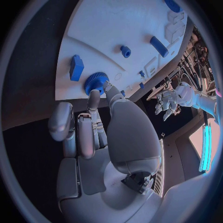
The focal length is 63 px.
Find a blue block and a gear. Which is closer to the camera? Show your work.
Blue block: at (77, 67), depth ≈ 6.1 cm
Gear: at (95, 83), depth ≈ 12.0 cm
Depths: 6.1 < 12.0
Closer: blue block
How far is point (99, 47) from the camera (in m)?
0.064
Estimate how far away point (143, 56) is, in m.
0.113
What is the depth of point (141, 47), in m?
0.088
